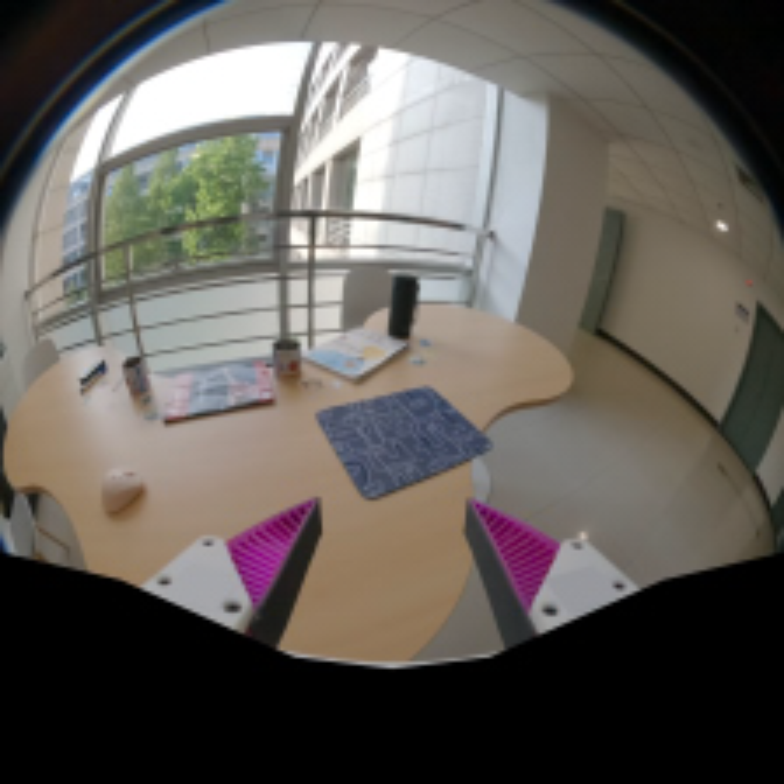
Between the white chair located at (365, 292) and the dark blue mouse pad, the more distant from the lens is the white chair.
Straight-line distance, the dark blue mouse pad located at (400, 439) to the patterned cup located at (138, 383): 690 mm.
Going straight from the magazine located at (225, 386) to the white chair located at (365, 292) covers 1179 mm.
